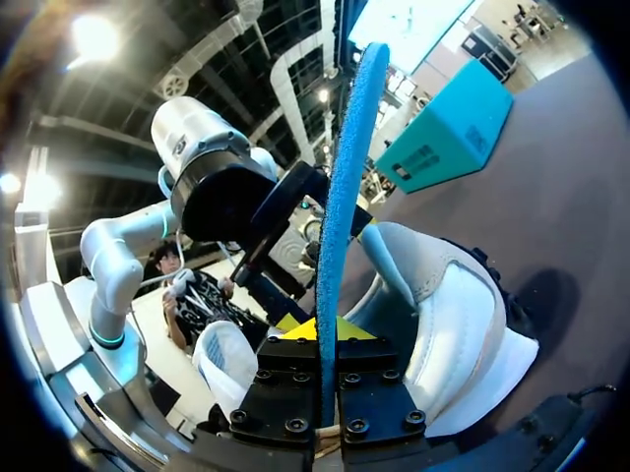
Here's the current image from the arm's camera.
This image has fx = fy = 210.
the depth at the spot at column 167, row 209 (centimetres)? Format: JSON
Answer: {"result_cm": 42.7}
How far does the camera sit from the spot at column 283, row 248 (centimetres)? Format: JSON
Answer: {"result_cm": 320.2}
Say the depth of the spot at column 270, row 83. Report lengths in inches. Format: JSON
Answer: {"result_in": 175.3}
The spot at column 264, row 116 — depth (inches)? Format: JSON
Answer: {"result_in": 212.7}
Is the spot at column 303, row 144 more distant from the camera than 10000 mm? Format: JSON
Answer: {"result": false}
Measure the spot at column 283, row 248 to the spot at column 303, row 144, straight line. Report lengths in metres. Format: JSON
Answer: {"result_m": 5.147}
